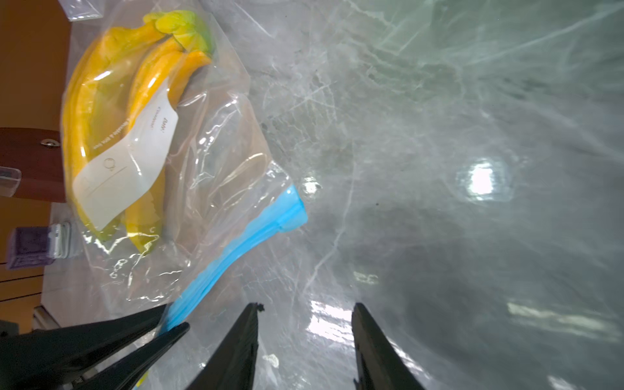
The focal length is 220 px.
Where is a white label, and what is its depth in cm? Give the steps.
Location: (118, 176)
Opposite edges: (84, 212), (176, 113)
Span in the image = √((176 − 84)² + (212 − 113)²) = 135 px
Actual span ≈ 11.2 cm
Distance = focal length × actual span ÷ span in the image = 220 × 11.2 ÷ 135 = 18.3 cm
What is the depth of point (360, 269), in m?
0.12
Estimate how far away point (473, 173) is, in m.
0.10
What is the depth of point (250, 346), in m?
0.08
